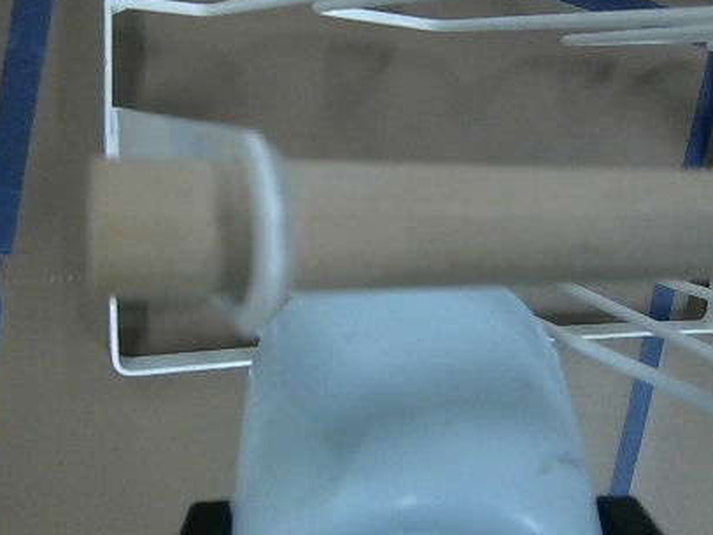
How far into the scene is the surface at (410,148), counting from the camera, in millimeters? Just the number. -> 263
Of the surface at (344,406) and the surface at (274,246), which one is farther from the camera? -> surface at (344,406)
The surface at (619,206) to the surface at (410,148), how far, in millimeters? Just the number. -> 179
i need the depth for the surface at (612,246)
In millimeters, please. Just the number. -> 87
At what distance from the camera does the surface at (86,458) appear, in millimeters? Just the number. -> 248
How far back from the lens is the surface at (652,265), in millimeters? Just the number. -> 90
